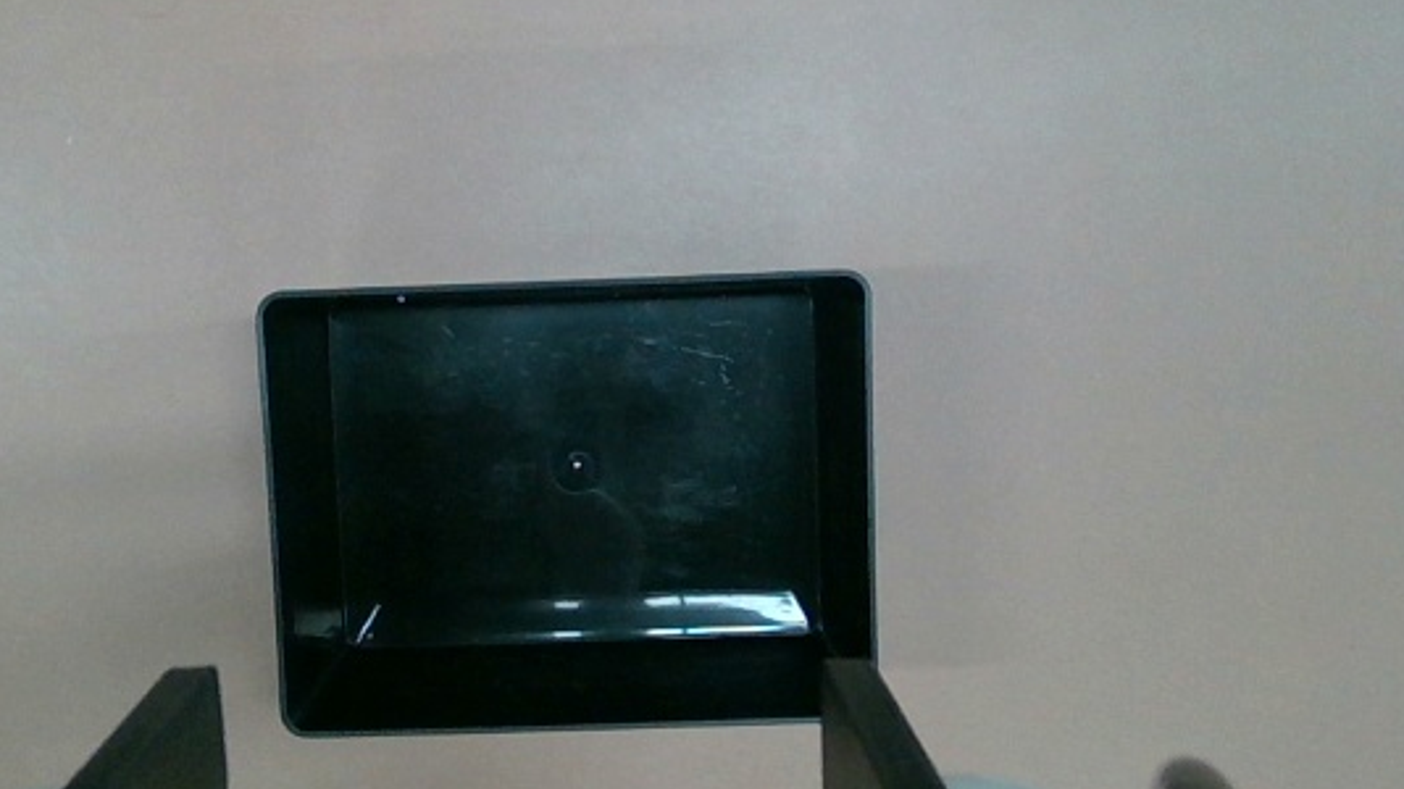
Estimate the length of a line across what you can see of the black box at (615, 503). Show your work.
True size ≈ 33.2 cm
Opposite edges: (272, 514), (873, 495)
Apparent size = sqrt((873 - 272)^2 + (514 - 495)^2) = 601 px
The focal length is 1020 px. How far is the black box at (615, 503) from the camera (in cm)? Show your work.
Distance from the camera = focal length * true size / apparent size = 1020 * 33.2 / 601 = 56.3 cm
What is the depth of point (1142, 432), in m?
0.625
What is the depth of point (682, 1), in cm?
61.7
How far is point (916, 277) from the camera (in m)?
0.624
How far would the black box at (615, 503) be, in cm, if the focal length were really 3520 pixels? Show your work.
Distance from the camera = focal length * true size / apparent size = 3520 * 33.2 / 601 = 194.4 cm
